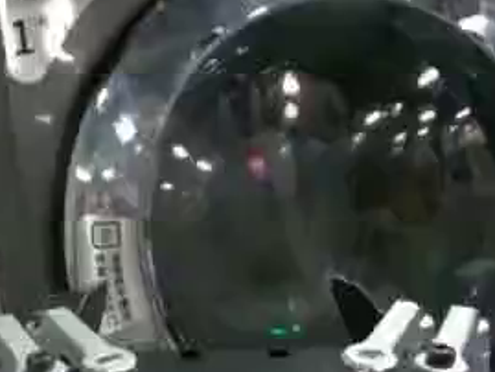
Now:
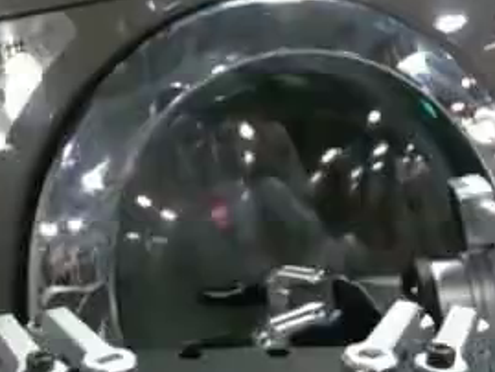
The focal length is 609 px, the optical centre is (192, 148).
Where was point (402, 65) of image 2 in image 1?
[462, 18]
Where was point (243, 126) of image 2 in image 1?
[289, 73]
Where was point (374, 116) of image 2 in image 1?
[430, 74]
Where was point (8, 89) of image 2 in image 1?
[53, 16]
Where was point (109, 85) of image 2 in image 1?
[153, 20]
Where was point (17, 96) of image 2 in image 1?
[61, 25]
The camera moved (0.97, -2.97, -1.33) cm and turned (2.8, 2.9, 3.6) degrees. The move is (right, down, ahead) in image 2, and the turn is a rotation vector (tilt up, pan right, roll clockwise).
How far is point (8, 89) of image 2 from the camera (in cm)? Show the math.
Same point in image 1: (53, 16)
Lens distortion: small
Without the rotation = (53, 16) rotated by (-2.8, -2.9, -3.6) degrees = (14, 55)
Disparity in y = 55 - 89 = -34 px
Pixels from centre = 55 - 148 = -93 px
Depth = (focal length * move down - pixels from centre * move ahead) / disparity = (609 * (-2.97) - (-93) * (-1.33)) / (-34) = (-1808.73 - 123.69) / (-34) = -1932.42 / (-34) = 56.8 cm
